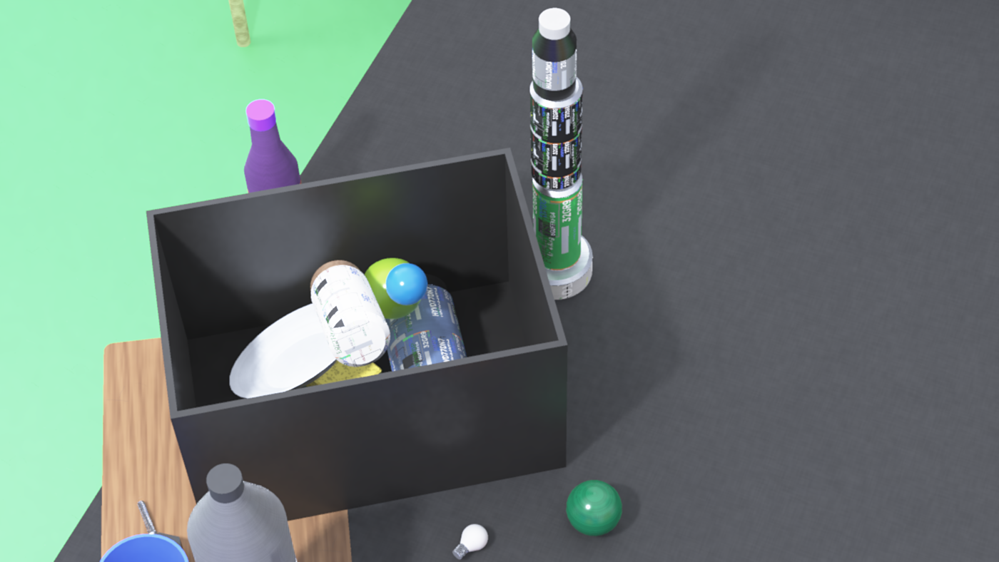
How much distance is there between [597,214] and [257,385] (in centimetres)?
46.3

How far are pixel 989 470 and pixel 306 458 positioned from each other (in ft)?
2.33

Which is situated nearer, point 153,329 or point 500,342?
point 500,342

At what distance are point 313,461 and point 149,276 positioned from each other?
5.142 ft

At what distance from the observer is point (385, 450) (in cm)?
179.4

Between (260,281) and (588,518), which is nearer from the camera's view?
(588,518)

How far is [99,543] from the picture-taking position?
1849mm

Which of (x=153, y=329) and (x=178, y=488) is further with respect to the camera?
(x=153, y=329)

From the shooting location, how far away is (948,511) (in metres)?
1.85

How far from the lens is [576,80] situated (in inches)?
71.58

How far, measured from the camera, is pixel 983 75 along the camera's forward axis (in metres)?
2.23

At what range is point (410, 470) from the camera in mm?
1833

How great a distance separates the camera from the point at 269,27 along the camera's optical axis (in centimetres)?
366.1

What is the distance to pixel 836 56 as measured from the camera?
2.25m

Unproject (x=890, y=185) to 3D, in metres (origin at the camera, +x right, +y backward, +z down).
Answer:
(0.461, -2.121, -0.113)

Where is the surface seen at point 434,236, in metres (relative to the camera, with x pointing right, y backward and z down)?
(-0.070, -1.951, -0.048)

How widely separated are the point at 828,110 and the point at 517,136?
0.38 meters
